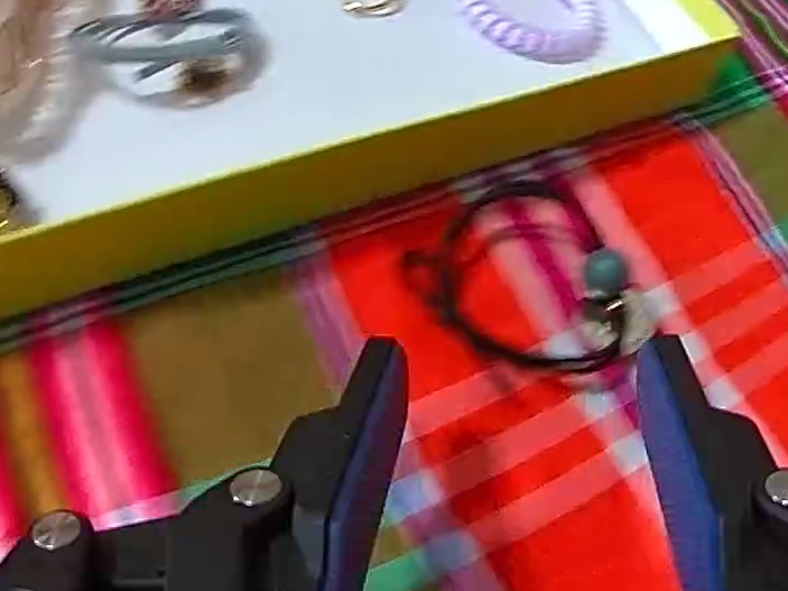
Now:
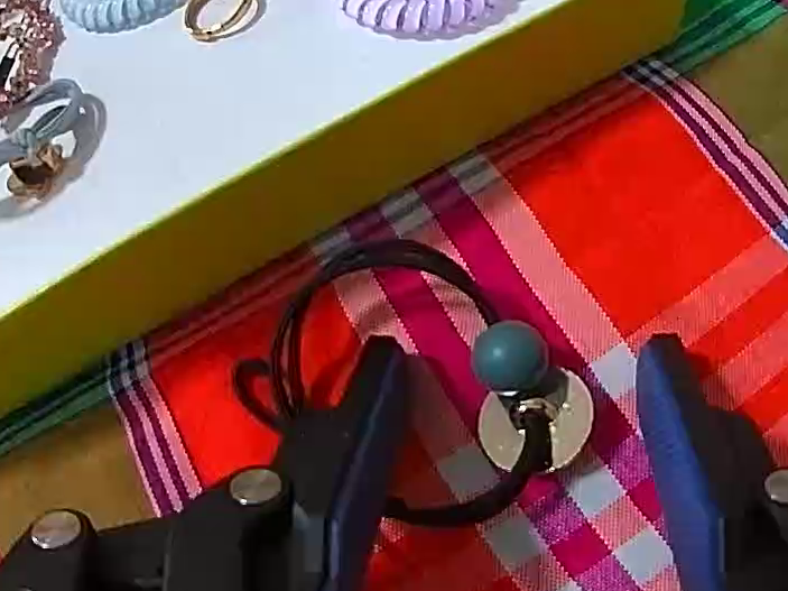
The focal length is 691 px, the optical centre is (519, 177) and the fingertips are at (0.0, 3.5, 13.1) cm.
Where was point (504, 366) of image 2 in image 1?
[604, 277]
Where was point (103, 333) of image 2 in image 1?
[272, 217]
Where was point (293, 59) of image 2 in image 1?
[430, 48]
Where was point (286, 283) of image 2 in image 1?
[436, 203]
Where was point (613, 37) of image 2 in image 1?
[667, 91]
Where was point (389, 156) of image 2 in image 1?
[515, 135]
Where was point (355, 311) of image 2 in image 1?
[488, 229]
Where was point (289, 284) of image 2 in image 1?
[439, 204]
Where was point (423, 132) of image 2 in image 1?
[540, 125]
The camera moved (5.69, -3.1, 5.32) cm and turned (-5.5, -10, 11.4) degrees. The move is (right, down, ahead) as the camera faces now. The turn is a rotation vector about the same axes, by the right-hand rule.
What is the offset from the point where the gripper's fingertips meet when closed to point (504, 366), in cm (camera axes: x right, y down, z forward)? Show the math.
Match in image 1: (604, 277)
Lens distortion: small
Without the rotation = (604, 277) rotated by (5.5, 10, -11.4) degrees = (741, 181)
Parallax in x = 741 - 504 = 237 px
Pixels from centre = 741 - 519 = 222 px
Depth = (focal length * move right - pixels from centre * move ahead) / parallax = (691 * 5.69 - 222 * 5.32) / 237 = (3931.79 - 1181.04) / 237 = 2750.75 / 237 = 11.6 cm
Right of the camera = (x - centre x) * depth / focal length = (504 - 519) * 11.6 / 691 = -0.3 cm
Down from the camera = (y - centre y) * depth / focal length = (366 - 177) * 11.6 / 691 = 3.2 cm
Offset = (right, down, depth) - fingertips = (-0.3, 3.2, 11.6) - (0.0, 3.5, 13.1) = (-0.3, -0.3, -1.5) cm
Would the fingertips close on that exact spot? yes
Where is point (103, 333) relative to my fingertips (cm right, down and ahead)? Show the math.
Match in image 1: (272, 217)
Lens distortion: too large to triangulate
Estimated depth: about 11.5 cm
Right of the camera: about -8.1 cm
Down from the camera: about 3.1 cm
Offset = (right, down, depth) - fingertips = (-8.1, 3.1, 11.5) - (0.0, 3.5, 13.1) = (-8.1, -0.4, -1.6) cm
Would the fingertips close on that exact spot? no
